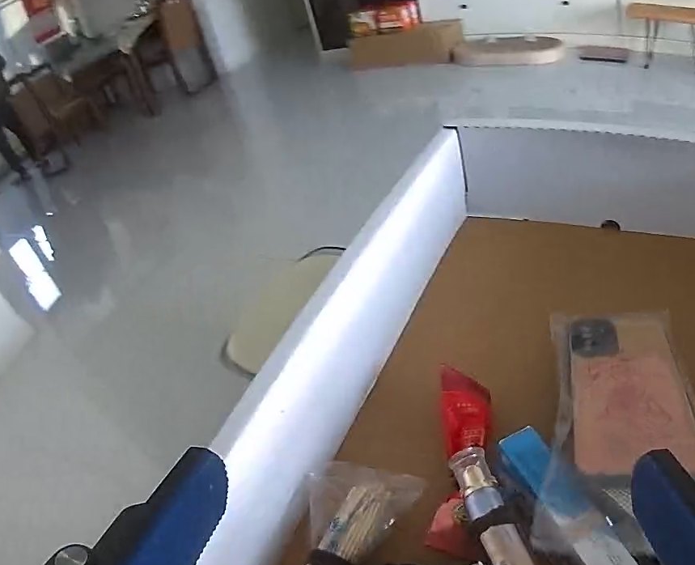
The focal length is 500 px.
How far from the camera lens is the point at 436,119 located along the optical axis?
2.08 m

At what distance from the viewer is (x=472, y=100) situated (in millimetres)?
2114

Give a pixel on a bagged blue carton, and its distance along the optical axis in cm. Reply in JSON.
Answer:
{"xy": [567, 529], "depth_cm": 17.1}

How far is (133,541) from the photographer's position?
7.0 centimetres

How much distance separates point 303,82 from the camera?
3118 millimetres

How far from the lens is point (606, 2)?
2.12 metres

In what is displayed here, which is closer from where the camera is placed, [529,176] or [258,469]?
[258,469]

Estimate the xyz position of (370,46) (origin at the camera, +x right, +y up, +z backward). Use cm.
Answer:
(9.9, 141.5, -276.4)

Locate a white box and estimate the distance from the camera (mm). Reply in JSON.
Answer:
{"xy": [308, 351], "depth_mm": 285}

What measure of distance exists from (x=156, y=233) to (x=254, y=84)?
1.89 m

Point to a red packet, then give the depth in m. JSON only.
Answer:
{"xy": [466, 408], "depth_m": 0.276}

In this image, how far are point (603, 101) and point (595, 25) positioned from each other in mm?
834

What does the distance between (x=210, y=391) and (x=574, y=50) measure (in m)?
2.47

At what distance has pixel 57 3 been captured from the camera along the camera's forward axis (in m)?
3.99

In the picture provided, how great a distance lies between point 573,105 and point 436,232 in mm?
1795

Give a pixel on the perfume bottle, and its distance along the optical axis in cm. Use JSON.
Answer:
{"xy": [502, 529], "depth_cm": 18.6}

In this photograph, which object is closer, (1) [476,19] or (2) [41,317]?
(2) [41,317]

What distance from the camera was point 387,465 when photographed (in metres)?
0.29

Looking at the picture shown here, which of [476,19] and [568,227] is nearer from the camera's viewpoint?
[568,227]

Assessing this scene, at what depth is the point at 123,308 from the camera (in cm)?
173.9

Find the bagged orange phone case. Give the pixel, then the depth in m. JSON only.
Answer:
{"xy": [632, 400], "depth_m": 0.212}

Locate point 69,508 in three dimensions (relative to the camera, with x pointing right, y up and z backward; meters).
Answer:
(-0.792, -0.593, -1.123)
